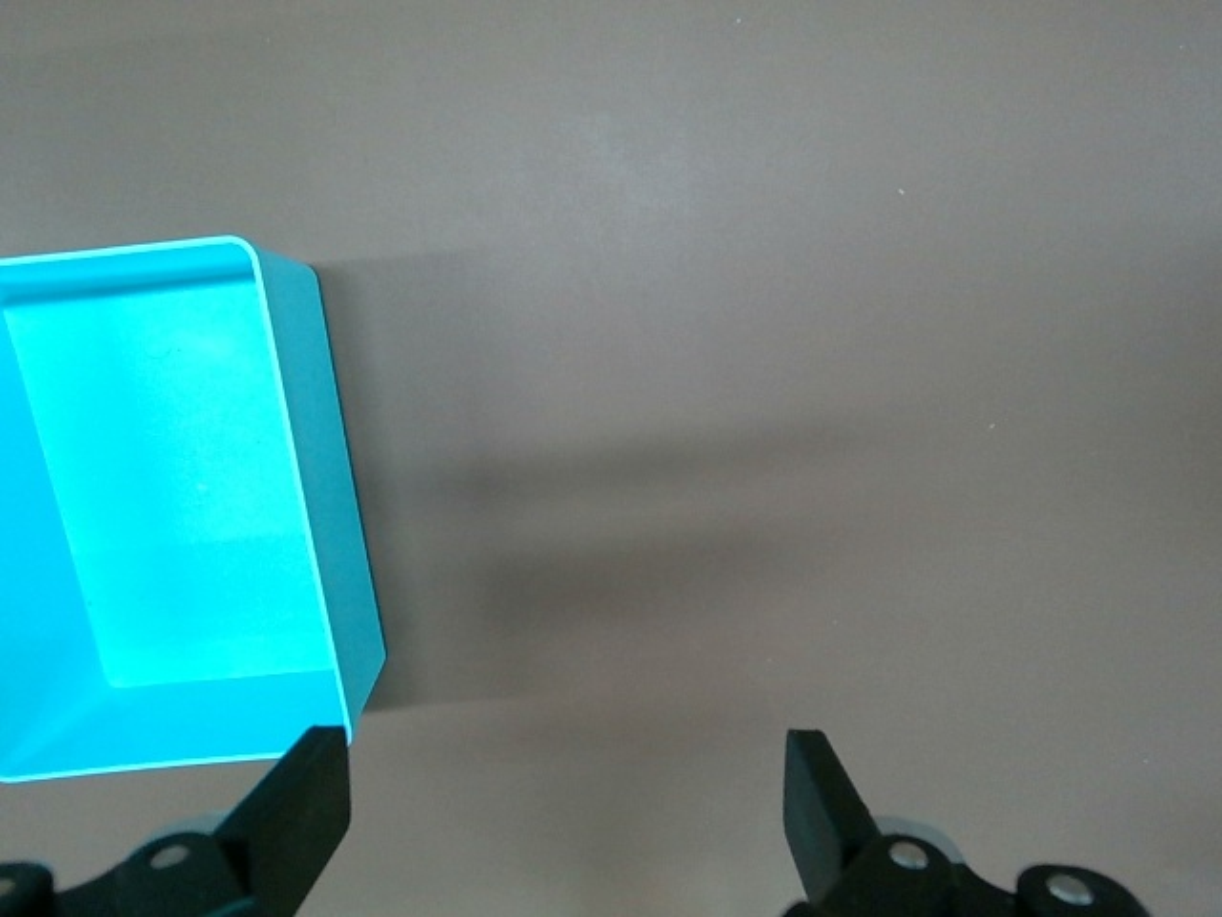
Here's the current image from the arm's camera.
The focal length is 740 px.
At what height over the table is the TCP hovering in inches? The drop is 14.8 inches.
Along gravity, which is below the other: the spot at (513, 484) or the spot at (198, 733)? It's the spot at (513, 484).
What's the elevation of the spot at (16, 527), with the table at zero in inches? It's 1.6 inches up.
